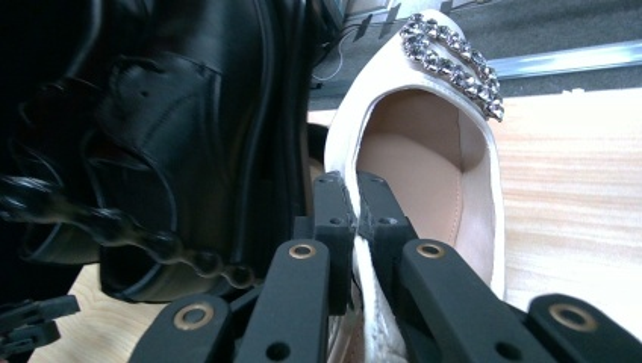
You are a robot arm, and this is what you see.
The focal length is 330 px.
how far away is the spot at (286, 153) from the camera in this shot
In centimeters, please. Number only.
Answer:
23.6
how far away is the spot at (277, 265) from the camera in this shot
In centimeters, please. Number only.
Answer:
6.8
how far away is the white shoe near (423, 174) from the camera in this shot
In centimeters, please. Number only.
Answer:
16.1
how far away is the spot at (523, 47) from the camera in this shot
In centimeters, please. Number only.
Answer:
111.1
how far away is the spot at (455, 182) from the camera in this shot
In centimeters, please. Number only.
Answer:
16.0
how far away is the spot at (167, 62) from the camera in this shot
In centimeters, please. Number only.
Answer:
20.2
